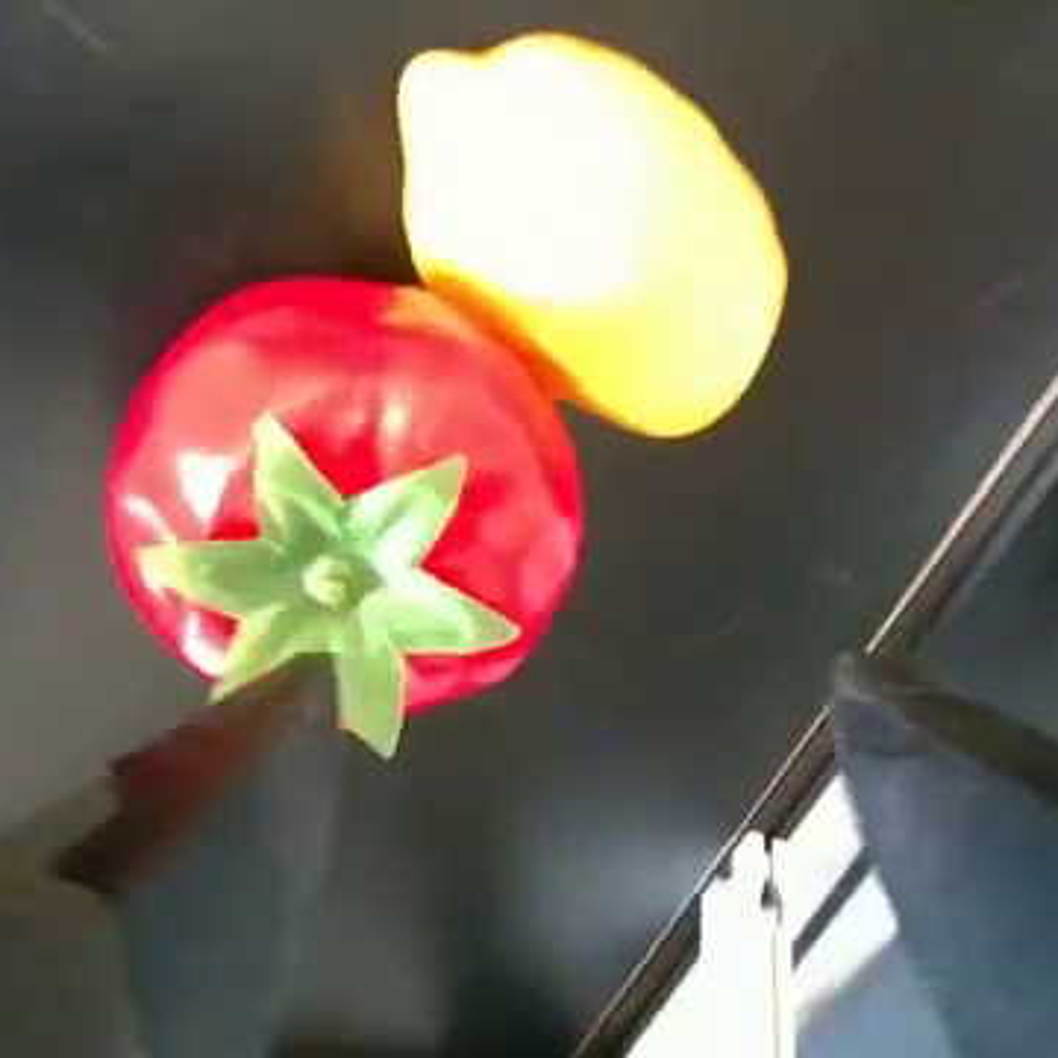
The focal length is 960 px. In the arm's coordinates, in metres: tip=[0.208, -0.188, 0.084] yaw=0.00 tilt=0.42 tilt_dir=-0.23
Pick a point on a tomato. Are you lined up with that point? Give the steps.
Tomato: at (371, 553)
Going straight down, the gripper lands at: (485, 574)
Offset right in the image ≈ -0.018 m
Offset up in the image ≈ 0.009 m
Image right, in the arm's axes = (cos(yaw), sin(yaw)) = (cos(0.00), sin(0.00)) = (1.000, 0.000)
Image up, in the arm's axes = (-sin(yaw), cos(yaw)) = (0.000, 1.000)
Move = offset right · image right + offset up · image up = -0.018 · (1.000, 0.000) + 0.009 · (0.000, 1.000) = (-0.018, 0.009) m
Goal = tip + move = (0.208, -0.188) + (-0.018, 0.009) = (0.190, -0.179) m
Length of the move = √((-0.018)² + 0.009²) = 0.02012 m
Lined up (within 0.02 m)? 0.02012 ≥ 0.02, so no
